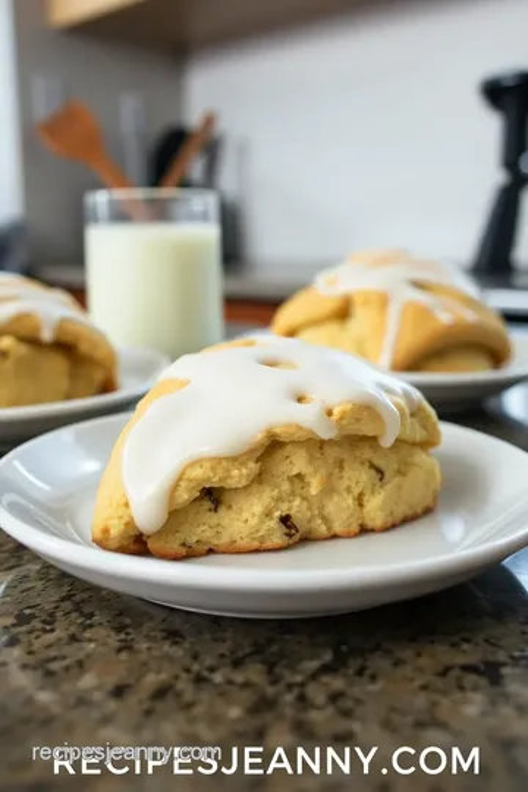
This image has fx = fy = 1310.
the glazed scone at (266, 453) length: 10.6 centimeters
the glass of milk at (154, 267) aperture needed: 7.5 centimeters
lens-to-glass of milk at (154, 267) distance: 71.6 centimeters
